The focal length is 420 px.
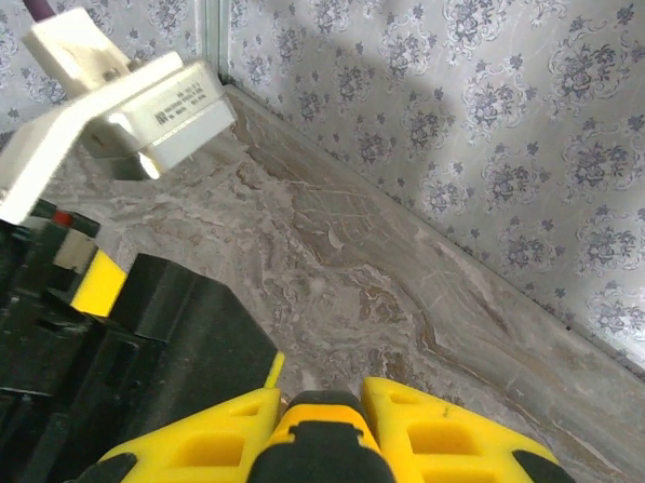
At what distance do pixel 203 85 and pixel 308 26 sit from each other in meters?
0.470

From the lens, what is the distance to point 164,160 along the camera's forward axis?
129mm

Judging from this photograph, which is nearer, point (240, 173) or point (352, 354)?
point (352, 354)

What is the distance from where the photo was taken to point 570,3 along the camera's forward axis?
355 millimetres

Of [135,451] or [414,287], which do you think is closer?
[135,451]

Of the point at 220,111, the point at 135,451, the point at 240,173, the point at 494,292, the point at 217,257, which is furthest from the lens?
the point at 240,173

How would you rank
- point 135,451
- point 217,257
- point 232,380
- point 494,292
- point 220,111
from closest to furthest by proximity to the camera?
point 135,451 < point 232,380 < point 220,111 < point 217,257 < point 494,292

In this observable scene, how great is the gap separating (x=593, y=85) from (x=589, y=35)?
0.042 metres

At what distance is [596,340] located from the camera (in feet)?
1.579

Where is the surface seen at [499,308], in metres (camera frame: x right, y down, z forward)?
(0.198, 0.075, 0.472)

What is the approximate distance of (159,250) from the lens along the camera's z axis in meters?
0.438

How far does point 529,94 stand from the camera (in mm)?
409

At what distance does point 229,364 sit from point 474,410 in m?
0.339

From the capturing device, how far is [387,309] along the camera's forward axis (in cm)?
44.4

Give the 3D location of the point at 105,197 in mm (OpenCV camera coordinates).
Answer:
(-246, -50, 472)

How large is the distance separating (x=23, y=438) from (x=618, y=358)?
55.8 cm

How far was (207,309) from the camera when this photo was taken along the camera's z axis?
11.2 cm

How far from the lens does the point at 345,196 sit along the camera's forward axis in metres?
0.548

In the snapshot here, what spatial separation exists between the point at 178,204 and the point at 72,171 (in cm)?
13.4

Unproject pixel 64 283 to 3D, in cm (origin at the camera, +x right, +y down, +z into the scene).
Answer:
(-6.3, 1.0, 10.1)

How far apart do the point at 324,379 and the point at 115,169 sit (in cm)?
29.2

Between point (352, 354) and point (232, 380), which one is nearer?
point (232, 380)

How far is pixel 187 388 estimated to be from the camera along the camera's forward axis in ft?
0.355
